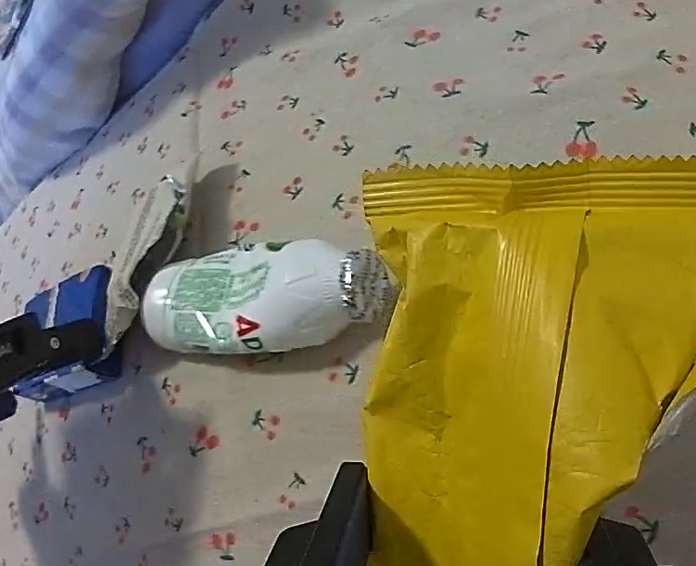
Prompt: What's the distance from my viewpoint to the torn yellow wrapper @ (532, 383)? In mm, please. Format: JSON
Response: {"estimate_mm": 86}

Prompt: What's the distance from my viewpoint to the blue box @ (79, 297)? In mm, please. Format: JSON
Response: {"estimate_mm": 288}

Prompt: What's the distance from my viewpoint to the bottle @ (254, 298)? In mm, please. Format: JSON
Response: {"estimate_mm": 214}

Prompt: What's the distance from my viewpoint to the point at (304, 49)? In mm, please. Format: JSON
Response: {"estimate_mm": 308}

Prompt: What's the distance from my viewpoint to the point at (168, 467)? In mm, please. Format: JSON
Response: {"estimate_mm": 242}

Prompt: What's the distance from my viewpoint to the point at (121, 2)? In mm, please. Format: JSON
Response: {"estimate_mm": 309}

